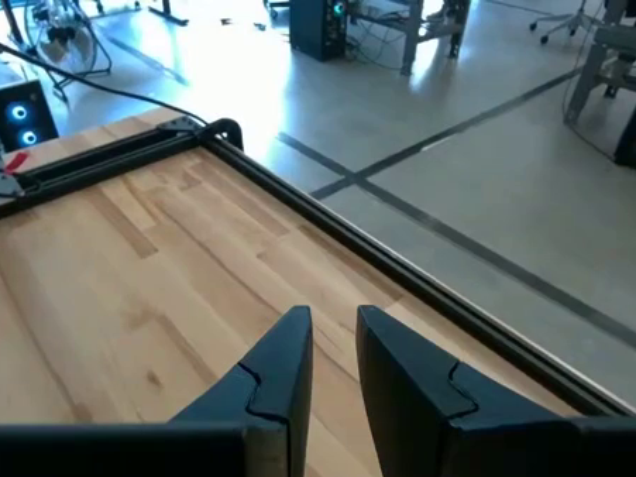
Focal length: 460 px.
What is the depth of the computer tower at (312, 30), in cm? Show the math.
Real span: about 41.9 cm
Edge pixels: (291, 30), (346, 30)
Span in pixels = 346 - 291 = 55 px
Distance = focal length * real span / span in pixels = 460 * 41.9 / 55 = 350.4 cm
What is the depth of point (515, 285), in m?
1.690
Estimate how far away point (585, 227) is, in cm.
195.9
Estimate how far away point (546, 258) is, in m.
1.807
